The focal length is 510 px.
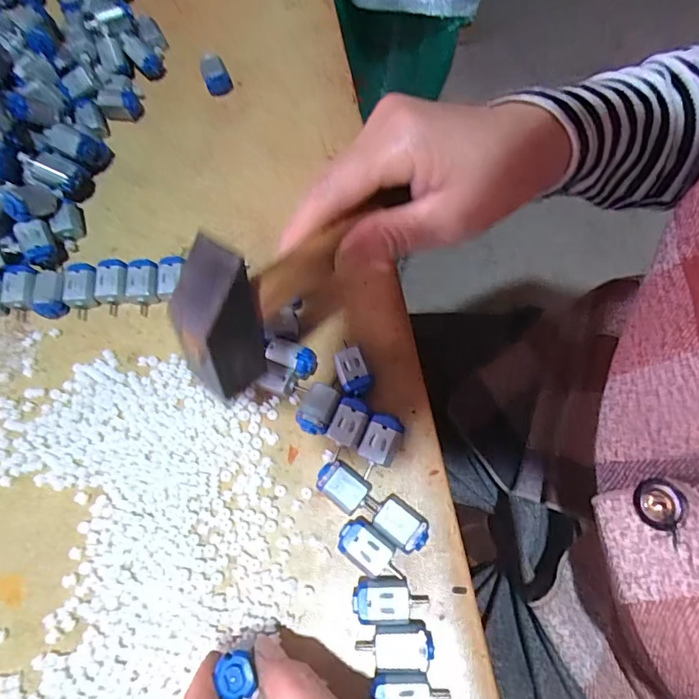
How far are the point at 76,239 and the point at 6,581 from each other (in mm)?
211

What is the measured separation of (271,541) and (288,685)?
0.072m

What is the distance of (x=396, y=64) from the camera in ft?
1.736

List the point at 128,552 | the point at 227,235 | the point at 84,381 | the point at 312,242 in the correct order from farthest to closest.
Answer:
the point at 227,235, the point at 84,381, the point at 128,552, the point at 312,242

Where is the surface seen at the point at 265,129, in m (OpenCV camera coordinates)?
(-0.062, -0.164, 0.377)

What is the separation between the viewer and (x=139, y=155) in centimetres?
37.4

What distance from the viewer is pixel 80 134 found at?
34.6 centimetres

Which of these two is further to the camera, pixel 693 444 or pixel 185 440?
pixel 185 440

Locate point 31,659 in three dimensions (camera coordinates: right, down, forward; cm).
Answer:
(-15.8, 15.4, 25.2)

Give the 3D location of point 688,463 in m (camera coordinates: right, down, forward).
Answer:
(0.164, 0.055, 0.245)

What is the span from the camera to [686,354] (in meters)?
0.249

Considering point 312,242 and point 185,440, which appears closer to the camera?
point 312,242

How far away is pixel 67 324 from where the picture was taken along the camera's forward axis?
0.323 metres

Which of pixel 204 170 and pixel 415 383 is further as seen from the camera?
pixel 204 170

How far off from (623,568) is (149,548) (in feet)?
0.795

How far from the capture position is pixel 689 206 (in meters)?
0.255

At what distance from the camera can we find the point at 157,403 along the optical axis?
0.979 feet

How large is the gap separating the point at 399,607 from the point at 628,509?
12.5 cm

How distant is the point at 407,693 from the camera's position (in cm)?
22.9

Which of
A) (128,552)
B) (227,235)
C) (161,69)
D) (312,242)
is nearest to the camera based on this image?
(312,242)

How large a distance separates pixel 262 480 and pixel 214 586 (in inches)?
2.25

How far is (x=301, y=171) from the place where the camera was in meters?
0.361
